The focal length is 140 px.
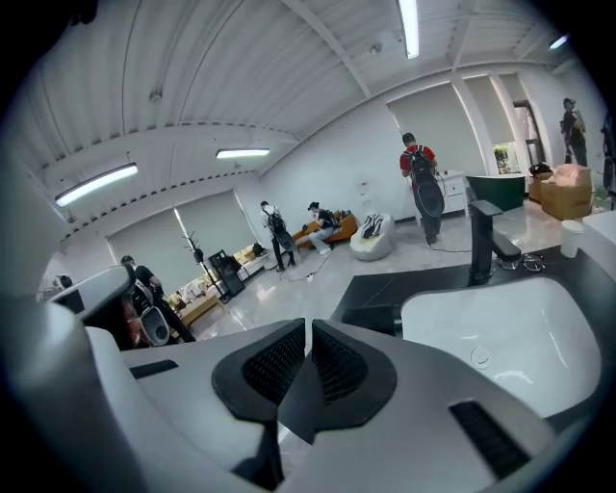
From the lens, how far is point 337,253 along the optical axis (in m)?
2.838

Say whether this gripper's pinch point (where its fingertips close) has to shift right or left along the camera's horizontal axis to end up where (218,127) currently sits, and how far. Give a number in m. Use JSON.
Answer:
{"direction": "left", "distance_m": 1.341}

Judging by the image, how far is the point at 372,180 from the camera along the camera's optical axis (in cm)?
275.9

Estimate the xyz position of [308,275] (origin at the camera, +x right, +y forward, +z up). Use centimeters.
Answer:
(-0.4, 249.5, -47.5)

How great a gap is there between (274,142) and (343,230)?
260.0 centimetres

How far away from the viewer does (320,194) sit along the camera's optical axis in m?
3.588

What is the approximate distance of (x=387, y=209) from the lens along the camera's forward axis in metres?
2.855

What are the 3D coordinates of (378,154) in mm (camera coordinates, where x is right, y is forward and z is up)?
(1403, 2445, 1887)

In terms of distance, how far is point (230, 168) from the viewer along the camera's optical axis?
315.5 cm

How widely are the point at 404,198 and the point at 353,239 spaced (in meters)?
1.434

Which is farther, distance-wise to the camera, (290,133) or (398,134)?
(290,133)

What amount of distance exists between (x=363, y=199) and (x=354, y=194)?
420 millimetres

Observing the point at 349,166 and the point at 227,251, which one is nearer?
the point at 349,166

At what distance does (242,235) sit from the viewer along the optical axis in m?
3.806

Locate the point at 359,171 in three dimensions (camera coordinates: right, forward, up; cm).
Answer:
(109.5, 282.5, 165.7)

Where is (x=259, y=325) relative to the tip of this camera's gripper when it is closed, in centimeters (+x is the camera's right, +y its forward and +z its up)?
(-64.4, 162.6, -97.0)

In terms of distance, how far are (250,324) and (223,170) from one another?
11.485 ft

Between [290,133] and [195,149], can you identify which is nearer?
[195,149]

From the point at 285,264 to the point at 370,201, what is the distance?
239.5 centimetres

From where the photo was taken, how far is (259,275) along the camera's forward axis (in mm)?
3635

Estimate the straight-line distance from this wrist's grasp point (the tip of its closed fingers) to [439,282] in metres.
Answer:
0.487

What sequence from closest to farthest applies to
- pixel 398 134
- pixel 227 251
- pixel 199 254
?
pixel 398 134 → pixel 199 254 → pixel 227 251

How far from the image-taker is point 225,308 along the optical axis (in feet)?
8.276

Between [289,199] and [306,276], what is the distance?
2.659 meters

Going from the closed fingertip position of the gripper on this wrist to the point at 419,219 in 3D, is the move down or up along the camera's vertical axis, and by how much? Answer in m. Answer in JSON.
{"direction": "up", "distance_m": 0.578}

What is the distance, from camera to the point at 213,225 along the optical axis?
10.679 ft

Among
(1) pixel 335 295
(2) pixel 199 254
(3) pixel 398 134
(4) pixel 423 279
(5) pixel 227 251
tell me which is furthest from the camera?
(5) pixel 227 251
